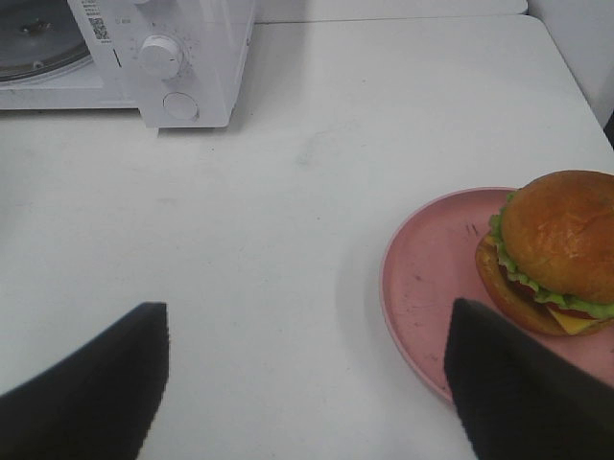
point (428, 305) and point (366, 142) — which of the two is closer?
point (428, 305)

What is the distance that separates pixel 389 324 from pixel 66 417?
30.5cm

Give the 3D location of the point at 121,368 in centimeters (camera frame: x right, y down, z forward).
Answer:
(-3.5, 3.0, 9.1)

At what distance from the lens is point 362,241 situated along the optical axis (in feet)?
1.42

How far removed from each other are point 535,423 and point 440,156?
1.441 ft

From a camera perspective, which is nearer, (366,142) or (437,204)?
(437,204)

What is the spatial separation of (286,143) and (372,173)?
0.10 m

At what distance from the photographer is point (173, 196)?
0.48 metres

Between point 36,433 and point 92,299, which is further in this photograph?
point 92,299

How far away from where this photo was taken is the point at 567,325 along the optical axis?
33.6cm

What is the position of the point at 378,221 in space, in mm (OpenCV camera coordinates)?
(67, 10, 447)

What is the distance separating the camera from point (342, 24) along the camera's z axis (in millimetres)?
677

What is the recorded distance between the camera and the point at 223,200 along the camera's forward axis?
0.48 m

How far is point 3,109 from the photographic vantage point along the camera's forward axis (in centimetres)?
55.7

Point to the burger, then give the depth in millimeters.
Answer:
(556, 249), 320 millimeters

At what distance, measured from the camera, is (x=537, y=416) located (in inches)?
3.15

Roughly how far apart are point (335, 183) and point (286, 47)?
0.26 meters

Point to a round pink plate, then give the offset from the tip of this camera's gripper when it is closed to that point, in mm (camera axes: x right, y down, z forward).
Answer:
(432,278), offset (104, 24, 278)

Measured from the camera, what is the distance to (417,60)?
0.61 meters
